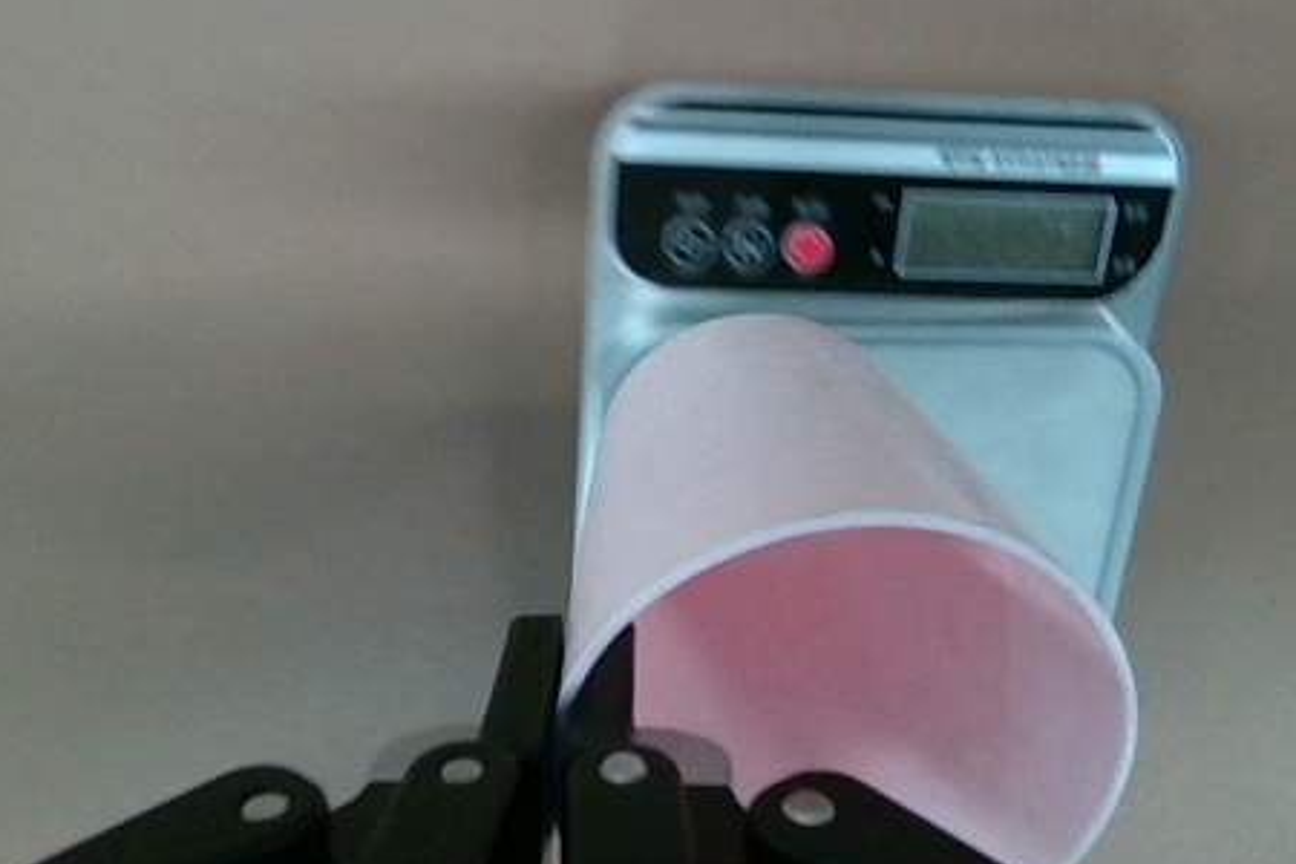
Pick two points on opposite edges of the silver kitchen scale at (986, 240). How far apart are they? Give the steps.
Actual span ≈ 14.0 cm
Edges: (589, 298), (1153, 361)
Span in the image = sqrt((1153 - 589)^2 + (361 - 298)^2) = 568 px
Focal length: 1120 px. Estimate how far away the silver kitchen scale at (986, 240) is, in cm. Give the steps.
Depth = focal length * actual span / span in the image = 1120 * 14.0 / 568 = 27.6 cm
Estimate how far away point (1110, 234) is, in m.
0.264
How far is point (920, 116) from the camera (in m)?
0.261
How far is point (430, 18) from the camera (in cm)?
26.7
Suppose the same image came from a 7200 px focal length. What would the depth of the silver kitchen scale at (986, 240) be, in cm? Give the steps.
Depth = focal length * actual span / span in the image = 7200 * 14.0 / 568 = 177.5 cm
